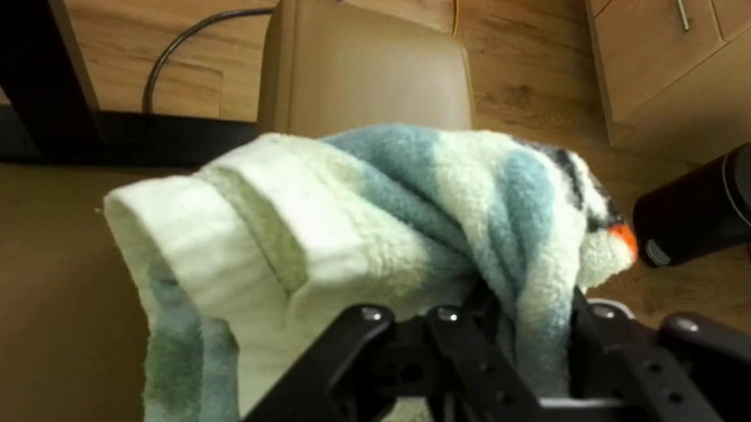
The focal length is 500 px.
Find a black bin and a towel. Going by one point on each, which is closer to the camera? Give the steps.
Black bin: at (731, 203), depth ≈ 105.3 cm
Towel: at (370, 215), depth ≈ 14.7 cm
Comparison: 14.7 < 105.3
Closer to the camera: towel
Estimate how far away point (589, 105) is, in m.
1.332
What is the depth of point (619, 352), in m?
0.107
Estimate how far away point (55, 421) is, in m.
0.320
